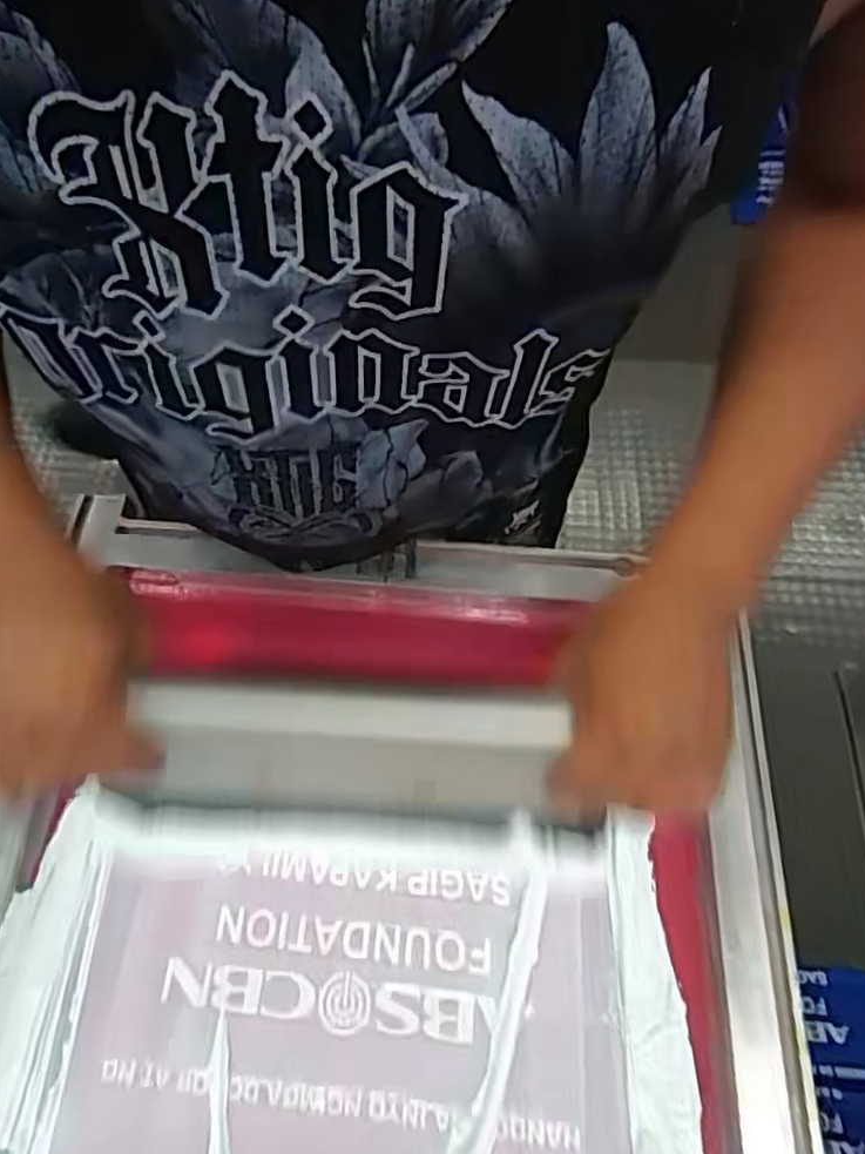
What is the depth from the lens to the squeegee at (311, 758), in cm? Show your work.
Opposite edges: (129, 711), (569, 730)
Real span across the line of sight ≈ 26.5 cm
Span in pixels = sqrt((569 - 129)^2 + (730 - 711)^2) = 440 px
Focal length ≈ 740 px
Distance from the camera = focal length * real span / span in pixels = 740 * 26.5 / 440 = 44.6 cm
